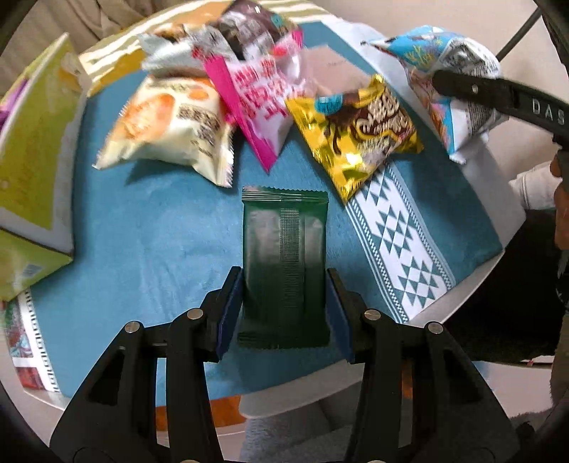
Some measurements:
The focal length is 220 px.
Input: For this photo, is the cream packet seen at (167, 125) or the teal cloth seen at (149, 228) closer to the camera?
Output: The cream packet.
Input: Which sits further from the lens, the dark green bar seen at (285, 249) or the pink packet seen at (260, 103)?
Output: The pink packet.
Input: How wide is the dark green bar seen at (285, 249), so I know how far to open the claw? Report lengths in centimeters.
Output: 4.2 centimeters.
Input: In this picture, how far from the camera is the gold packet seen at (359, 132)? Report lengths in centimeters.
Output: 14.8 centimeters.
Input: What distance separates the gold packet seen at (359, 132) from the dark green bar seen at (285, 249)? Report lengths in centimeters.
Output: 10.4 centimeters.
